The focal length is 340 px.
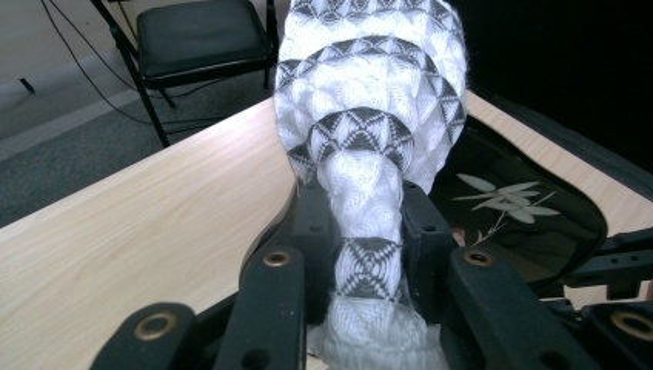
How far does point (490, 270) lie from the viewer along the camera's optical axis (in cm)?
6.6

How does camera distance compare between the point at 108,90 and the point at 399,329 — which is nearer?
the point at 399,329

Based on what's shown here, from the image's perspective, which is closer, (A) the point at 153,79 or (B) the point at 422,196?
(B) the point at 422,196

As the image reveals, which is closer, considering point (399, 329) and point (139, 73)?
point (399, 329)

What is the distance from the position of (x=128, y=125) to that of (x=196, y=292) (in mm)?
1209

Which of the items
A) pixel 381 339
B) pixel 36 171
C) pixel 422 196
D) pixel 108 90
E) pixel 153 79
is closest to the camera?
pixel 381 339

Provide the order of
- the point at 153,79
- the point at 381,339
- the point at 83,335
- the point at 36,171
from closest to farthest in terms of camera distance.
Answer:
the point at 381,339
the point at 83,335
the point at 153,79
the point at 36,171

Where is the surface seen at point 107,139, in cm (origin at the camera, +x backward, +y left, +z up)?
(-125.5, 83.1, 17.3)

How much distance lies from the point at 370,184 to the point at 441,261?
0.03m

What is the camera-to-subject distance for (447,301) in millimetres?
74

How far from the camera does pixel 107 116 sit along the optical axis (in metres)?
1.32

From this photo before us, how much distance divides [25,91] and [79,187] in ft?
2.10

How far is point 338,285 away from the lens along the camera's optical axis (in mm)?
77

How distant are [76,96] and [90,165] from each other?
0.42 m

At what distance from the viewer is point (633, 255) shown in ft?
0.67

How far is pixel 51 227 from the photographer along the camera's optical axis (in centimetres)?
36.9

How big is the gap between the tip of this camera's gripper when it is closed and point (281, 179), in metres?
0.31

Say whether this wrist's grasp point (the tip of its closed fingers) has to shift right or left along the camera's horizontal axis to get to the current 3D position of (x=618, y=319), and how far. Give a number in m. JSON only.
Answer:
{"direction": "right", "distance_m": 0.041}

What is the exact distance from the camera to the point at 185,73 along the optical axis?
37.12 inches

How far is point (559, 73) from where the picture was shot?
112.9 centimetres

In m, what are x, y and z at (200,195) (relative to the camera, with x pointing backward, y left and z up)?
(-0.402, 0.151, -0.012)

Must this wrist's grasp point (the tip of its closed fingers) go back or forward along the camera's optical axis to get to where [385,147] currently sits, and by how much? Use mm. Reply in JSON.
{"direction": "back", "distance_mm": 24}

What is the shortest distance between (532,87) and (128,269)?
1.38 m

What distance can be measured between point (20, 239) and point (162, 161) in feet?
0.54

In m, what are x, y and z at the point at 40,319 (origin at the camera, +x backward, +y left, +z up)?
(-0.313, 0.270, -0.127)

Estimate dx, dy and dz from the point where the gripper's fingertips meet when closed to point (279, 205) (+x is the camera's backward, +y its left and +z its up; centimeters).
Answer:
(-28.3, 6.6, -1.7)

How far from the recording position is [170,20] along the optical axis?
1.04 metres
